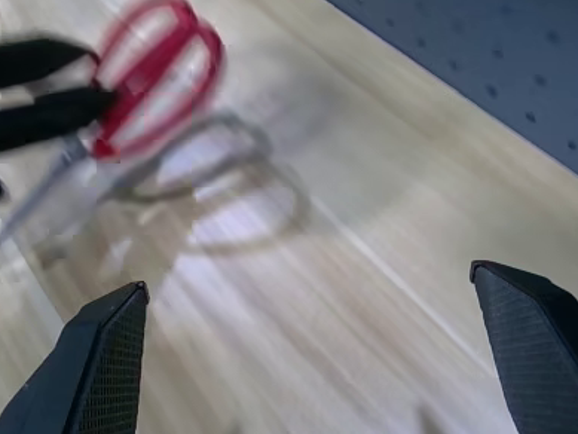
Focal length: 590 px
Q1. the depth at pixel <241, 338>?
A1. approximately 10.0in

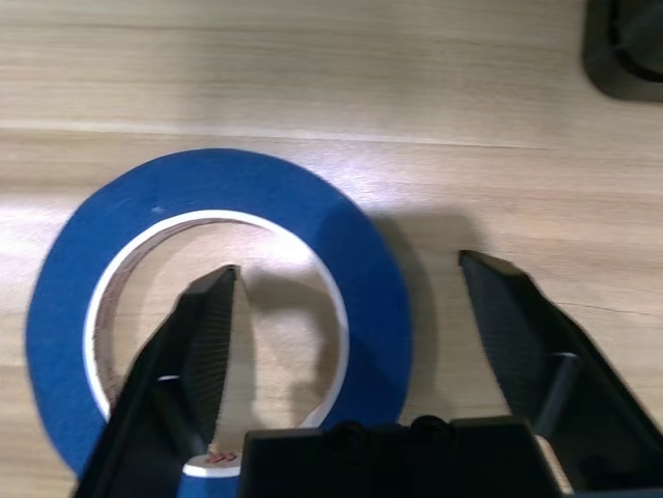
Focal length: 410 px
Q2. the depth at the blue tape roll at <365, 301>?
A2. approximately 5.4in

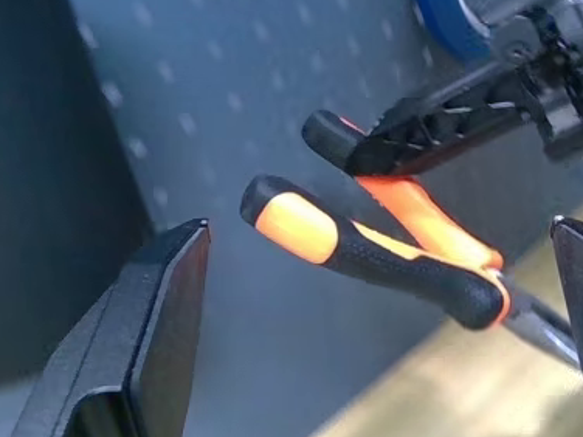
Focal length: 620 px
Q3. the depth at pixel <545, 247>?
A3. approximately 17.4in

